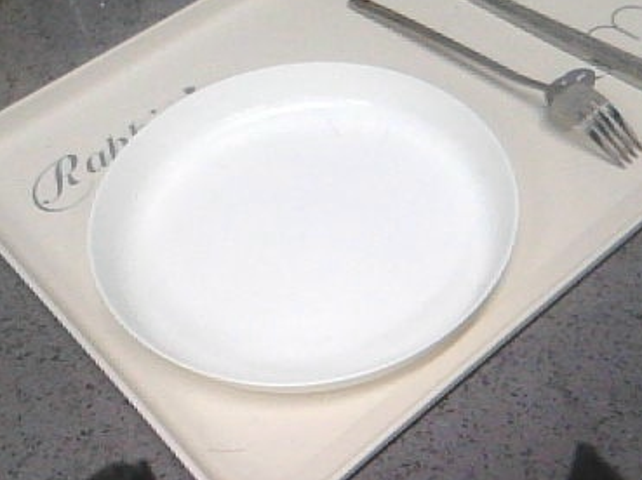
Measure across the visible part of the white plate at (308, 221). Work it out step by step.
Actual span ≈ 18.0 cm
Edge pixels: (91, 226), (515, 226)
Span in the image = 515 - 91 = 424 px
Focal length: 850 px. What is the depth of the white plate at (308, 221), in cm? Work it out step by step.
Depth = focal length · actual span / span in the image = 850 · 18.0 / 424 = 36.1 cm
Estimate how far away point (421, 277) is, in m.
0.358
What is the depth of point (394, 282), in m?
0.358
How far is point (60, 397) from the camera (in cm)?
34.3
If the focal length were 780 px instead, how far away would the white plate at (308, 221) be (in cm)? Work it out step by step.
Depth = focal length · actual span / span in the image = 780 · 18.0 / 424 = 33.1 cm
